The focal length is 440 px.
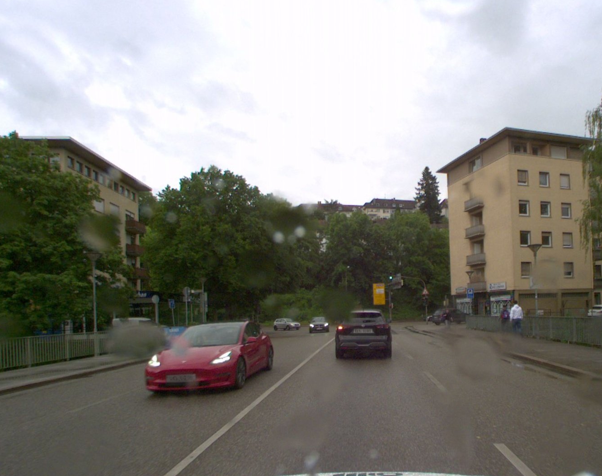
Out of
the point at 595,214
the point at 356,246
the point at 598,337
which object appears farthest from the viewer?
the point at 356,246

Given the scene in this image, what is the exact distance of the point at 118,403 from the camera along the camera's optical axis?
8076 mm

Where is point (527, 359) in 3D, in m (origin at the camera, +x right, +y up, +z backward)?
(6.61, -3.44, -11.64)

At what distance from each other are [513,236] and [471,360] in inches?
1208

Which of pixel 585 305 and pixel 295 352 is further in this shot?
pixel 585 305

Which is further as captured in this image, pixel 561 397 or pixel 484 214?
pixel 484 214

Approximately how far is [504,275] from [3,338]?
138 feet

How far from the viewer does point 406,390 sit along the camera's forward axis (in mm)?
7647

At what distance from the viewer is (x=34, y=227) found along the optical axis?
2909cm

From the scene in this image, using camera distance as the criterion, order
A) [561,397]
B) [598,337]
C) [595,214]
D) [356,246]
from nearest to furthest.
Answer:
1. [561,397]
2. [598,337]
3. [595,214]
4. [356,246]

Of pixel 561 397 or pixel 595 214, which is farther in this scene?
pixel 595 214

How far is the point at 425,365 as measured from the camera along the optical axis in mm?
11038

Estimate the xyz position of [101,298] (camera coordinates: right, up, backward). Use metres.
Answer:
(-12.45, -3.96, -29.68)

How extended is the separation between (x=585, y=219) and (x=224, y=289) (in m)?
32.4

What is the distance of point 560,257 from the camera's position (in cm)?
3907

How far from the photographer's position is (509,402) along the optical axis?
249 inches

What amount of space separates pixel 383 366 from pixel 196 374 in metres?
4.90

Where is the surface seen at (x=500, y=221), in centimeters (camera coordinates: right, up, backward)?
(1914, 163, -4033)

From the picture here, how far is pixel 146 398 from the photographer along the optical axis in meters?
8.36

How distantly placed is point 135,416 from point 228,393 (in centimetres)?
224

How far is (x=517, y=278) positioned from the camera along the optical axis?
37781 millimetres

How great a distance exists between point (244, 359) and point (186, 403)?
1.42m

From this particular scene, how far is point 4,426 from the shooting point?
8.39 feet
